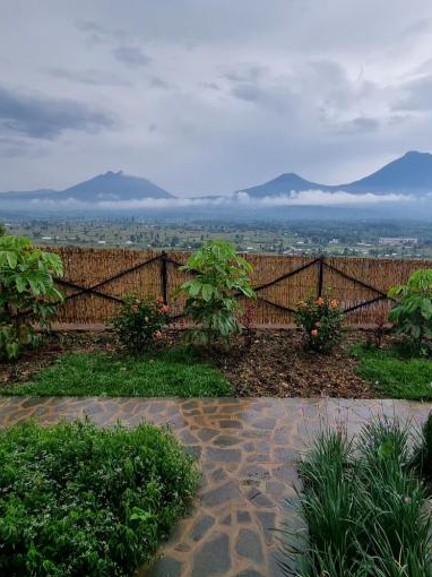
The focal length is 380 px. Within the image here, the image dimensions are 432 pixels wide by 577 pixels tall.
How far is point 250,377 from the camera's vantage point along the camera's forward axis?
4.78 m

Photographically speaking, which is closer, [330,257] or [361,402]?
[361,402]

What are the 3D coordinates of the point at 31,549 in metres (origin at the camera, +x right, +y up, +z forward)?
(-0.84, -1.20, 1.92)

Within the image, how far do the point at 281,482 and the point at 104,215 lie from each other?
75209 millimetres

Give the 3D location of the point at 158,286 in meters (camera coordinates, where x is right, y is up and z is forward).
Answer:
(-0.99, 0.05, 6.97)

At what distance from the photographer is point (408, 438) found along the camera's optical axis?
3201mm

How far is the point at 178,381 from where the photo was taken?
15.3 feet

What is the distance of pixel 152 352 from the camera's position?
568 centimetres

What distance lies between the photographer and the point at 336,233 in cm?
3119

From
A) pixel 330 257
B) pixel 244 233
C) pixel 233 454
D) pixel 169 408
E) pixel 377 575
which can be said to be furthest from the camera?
pixel 244 233

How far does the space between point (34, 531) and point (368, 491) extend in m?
1.81

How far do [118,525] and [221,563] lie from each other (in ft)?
2.06

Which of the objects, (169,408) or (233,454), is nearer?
(233,454)

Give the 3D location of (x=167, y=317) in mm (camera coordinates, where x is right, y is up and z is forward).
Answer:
(-687, -418, 5795)

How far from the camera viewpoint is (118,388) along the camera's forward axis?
449 cm

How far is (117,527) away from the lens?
7.01 ft

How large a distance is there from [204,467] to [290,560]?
1.02m

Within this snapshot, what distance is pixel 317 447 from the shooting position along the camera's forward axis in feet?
8.96

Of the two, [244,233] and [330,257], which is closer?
[330,257]

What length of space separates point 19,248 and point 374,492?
5021 millimetres

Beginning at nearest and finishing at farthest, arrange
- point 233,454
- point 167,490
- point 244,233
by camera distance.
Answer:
point 167,490
point 233,454
point 244,233

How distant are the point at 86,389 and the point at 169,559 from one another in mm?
2540

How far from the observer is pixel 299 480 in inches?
112
